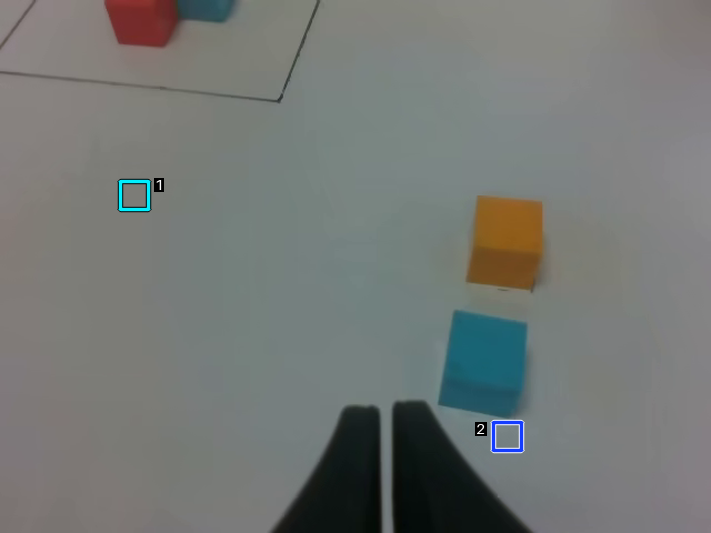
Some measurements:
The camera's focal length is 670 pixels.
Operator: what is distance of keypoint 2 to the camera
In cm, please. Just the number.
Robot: 36.5
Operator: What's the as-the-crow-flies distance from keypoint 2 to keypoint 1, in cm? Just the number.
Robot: 29.2
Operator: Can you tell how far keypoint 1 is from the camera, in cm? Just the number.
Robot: 46.7
